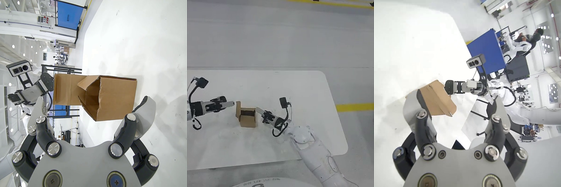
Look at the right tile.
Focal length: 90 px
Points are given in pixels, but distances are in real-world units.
The vector from the spot at pixel (511, 54) to the spot at pixel (485, 34) has a length of 1233 millimeters.
Out of the spot at pixel (511, 54) and the spot at pixel (413, 48), closest to the camera is the spot at pixel (413, 48).
The z-distance from the camera to the spot at pixel (440, 140) is 308 millimeters.
The z-distance from the camera to the spot at pixel (499, 5) is 5033 millimeters.
The spot at pixel (394, 135) and the spot at pixel (390, 17) differ in depth, and the closer of them is the spot at pixel (394, 135).
The vector from the spot at pixel (499, 5) to the spot at pixel (413, 48) has a length of 7355 millimeters.
From the viewpoint of this photo, the spot at pixel (485, 34) is 1330 millimeters away.
Measured in 3D, the distance from the spot at pixel (440, 140) to the spot at pixel (394, 135) is 160 millimeters.
